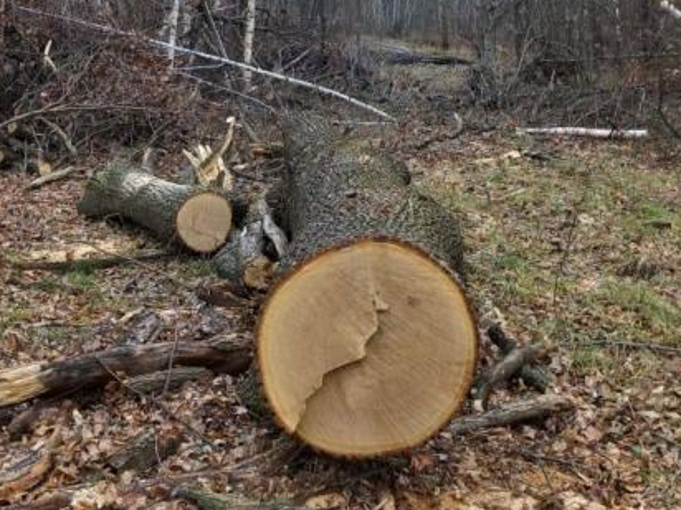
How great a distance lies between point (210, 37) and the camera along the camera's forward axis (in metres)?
14.2

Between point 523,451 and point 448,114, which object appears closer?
point 523,451

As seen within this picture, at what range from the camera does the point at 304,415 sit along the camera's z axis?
3.00 meters

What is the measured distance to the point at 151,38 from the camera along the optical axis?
11.7m

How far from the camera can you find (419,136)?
1144 cm

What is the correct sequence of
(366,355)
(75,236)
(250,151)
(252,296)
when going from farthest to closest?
1. (250,151)
2. (75,236)
3. (252,296)
4. (366,355)

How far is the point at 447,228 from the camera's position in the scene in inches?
180

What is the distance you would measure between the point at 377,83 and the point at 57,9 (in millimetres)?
6757

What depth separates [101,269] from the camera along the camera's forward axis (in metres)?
5.75

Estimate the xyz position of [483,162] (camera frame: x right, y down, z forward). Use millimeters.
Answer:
(1812, -1180, 9758)

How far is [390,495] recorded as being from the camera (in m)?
3.05

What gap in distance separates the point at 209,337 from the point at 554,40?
11.8m

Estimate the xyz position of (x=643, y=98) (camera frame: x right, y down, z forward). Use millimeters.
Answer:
(4560, -2369, 11727)

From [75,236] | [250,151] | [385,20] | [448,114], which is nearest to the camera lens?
[75,236]

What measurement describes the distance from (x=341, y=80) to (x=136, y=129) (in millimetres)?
5809

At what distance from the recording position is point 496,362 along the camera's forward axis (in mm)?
4106

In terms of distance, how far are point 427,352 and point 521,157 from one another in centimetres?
753

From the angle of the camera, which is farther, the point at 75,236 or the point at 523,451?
the point at 75,236

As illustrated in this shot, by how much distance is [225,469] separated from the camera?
3115 millimetres

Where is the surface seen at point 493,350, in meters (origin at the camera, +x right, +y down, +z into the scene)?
(0.86, 0.54, 4.35)

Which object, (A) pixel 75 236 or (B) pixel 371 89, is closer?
(A) pixel 75 236

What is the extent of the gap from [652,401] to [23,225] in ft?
17.7

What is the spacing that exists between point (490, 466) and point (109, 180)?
4.88 metres
